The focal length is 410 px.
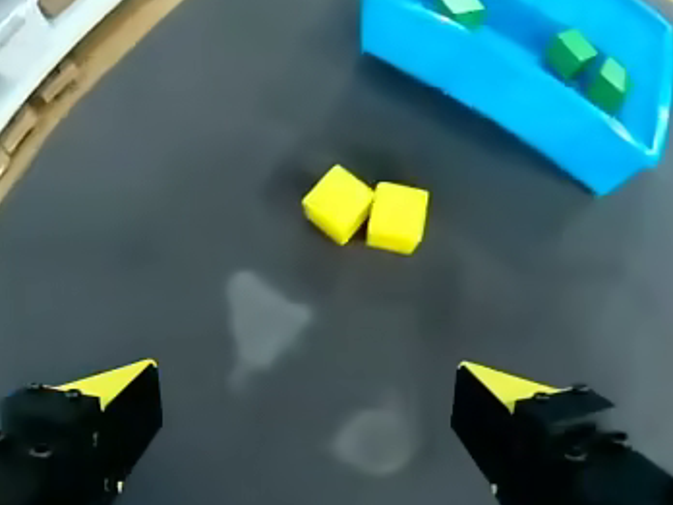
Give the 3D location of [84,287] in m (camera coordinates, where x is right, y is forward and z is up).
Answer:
(-0.179, 0.251, -0.028)

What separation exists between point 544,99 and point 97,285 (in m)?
0.323

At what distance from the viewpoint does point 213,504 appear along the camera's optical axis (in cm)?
21.6

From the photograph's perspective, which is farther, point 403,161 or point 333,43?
point 333,43

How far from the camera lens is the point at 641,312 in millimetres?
240

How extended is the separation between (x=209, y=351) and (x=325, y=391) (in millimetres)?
76

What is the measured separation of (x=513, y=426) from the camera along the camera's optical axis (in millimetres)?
85

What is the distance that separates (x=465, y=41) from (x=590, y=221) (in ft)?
0.513

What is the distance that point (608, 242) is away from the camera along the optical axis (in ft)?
0.831

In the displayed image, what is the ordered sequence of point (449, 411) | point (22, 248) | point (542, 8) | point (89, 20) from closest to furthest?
point (449, 411) → point (22, 248) → point (542, 8) → point (89, 20)

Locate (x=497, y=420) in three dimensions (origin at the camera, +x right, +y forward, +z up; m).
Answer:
(0.042, 0.093, -0.044)

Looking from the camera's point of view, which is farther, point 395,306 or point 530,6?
point 530,6

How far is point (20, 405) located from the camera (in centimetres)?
6.8

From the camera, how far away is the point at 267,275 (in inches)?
9.95

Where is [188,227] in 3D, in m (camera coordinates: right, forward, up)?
(-0.099, 0.261, 0.016)

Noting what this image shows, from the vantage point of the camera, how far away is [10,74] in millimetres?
920

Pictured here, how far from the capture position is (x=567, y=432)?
72 mm

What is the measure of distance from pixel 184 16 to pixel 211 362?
0.302 m

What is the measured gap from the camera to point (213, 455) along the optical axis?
22.4 centimetres

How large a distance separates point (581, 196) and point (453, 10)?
17.0cm

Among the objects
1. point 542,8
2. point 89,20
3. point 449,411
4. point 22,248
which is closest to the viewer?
point 449,411

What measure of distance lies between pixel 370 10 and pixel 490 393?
0.245 m

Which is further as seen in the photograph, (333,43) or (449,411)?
(333,43)
